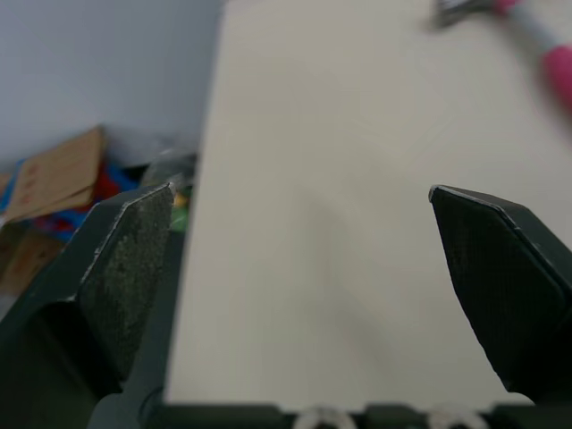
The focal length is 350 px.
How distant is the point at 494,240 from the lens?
0.07 m

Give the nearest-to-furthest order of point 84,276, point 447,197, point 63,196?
point 84,276 < point 447,197 < point 63,196

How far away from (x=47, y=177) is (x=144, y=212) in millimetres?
1038

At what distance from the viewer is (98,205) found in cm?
7.1

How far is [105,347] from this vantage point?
60 mm

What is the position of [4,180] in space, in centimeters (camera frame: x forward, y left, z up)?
(99.6, 81.0, 9.5)

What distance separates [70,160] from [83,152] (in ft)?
0.15

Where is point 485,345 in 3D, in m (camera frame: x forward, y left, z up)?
(0.073, -0.042, -0.028)

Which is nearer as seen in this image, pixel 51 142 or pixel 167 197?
pixel 167 197

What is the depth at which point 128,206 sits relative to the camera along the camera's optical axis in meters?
0.07

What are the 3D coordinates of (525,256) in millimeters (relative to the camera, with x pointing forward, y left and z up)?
(62, -43, -8)

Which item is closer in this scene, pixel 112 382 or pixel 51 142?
pixel 112 382

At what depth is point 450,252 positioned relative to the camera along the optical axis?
8.9 centimetres

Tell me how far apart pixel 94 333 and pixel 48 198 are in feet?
3.31

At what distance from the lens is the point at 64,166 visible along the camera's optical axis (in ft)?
2.99

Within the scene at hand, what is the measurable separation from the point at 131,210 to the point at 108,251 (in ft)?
0.04

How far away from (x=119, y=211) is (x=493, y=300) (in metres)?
0.08

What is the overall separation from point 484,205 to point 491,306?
2.1 centimetres

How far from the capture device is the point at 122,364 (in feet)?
0.22

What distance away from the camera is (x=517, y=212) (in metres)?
0.07

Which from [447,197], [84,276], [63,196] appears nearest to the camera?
[84,276]

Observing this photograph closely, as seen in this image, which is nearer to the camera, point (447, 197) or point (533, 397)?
point (533, 397)

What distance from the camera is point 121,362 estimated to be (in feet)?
0.21
